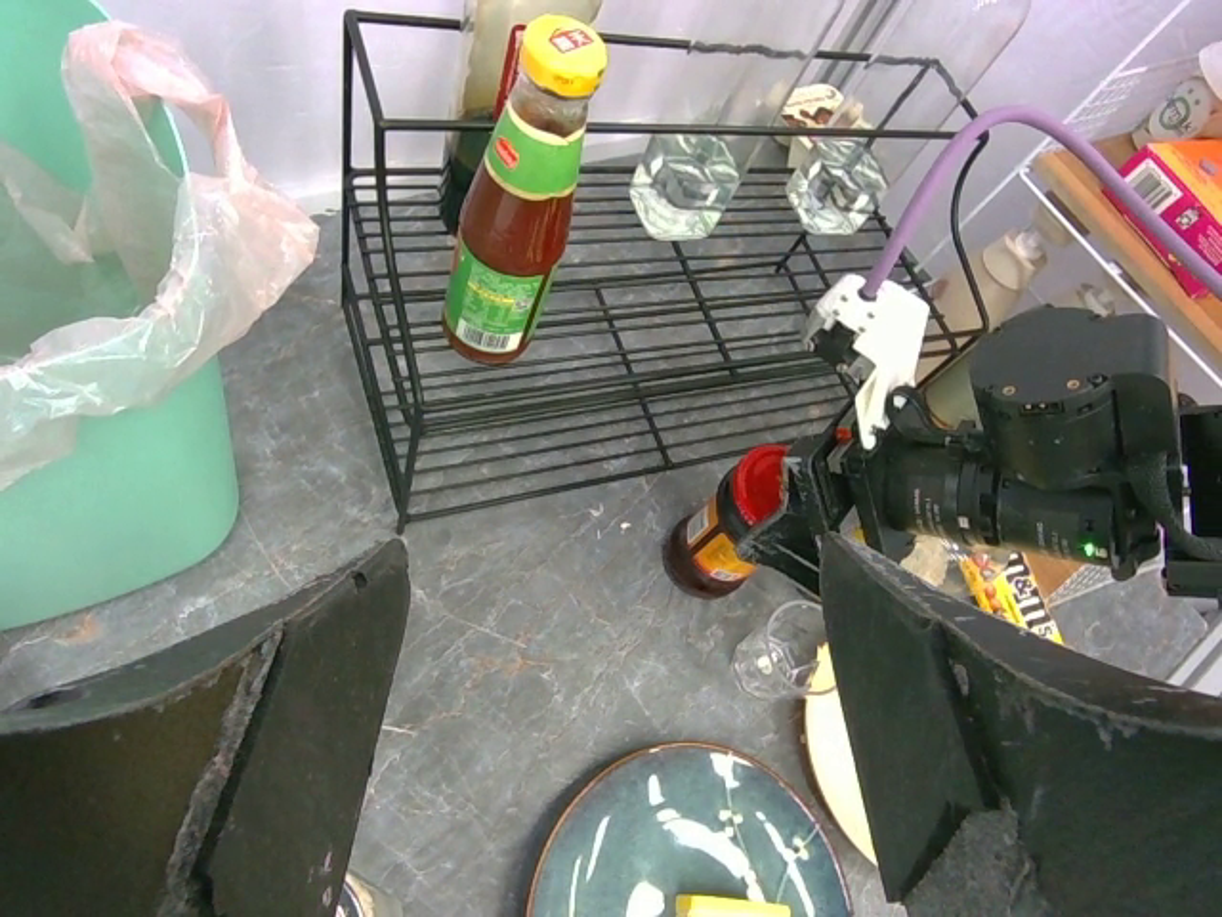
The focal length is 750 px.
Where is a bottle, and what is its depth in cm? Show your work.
Position in the image: (516, 218)
Endpoints: (475, 178), (572, 199)
Apparent span = √((572 − 475)² + (199 − 178)²) = 99 px
Physical span ≈ 4.4 cm
Depth = focal length × physical span ÷ apparent span = 750 × 4.4 ÷ 99 = 33.3 cm
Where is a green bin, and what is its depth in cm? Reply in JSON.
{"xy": [134, 507], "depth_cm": 36.1}
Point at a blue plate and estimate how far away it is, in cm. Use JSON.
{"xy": [684, 816], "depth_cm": 48.3}
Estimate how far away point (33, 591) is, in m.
0.383
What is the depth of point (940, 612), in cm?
10.2
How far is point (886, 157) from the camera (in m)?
0.564
